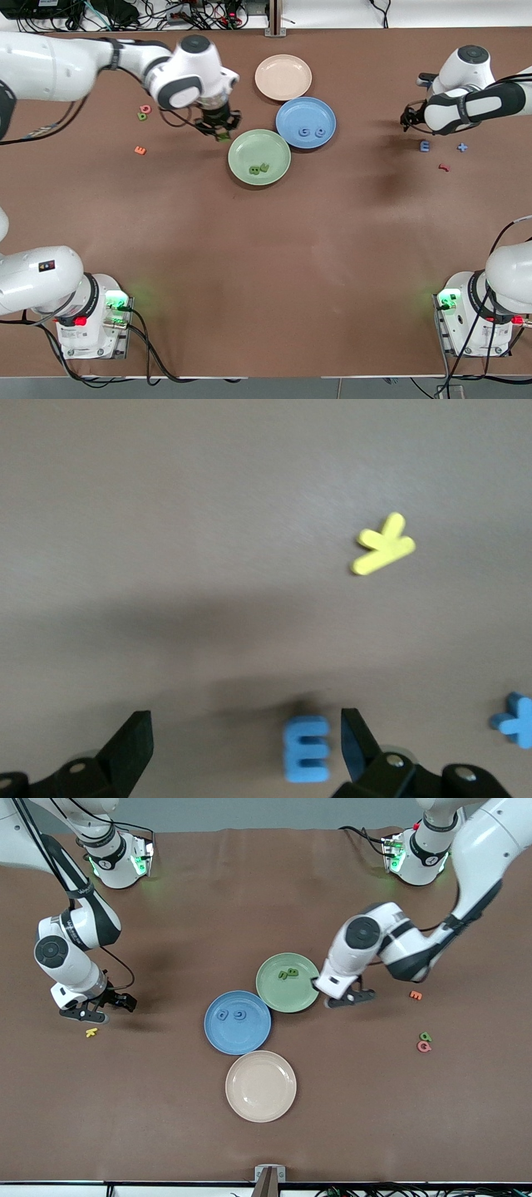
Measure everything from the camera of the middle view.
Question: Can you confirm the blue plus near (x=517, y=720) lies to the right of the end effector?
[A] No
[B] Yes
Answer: B

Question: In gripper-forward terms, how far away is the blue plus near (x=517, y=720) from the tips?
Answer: 1.0 cm

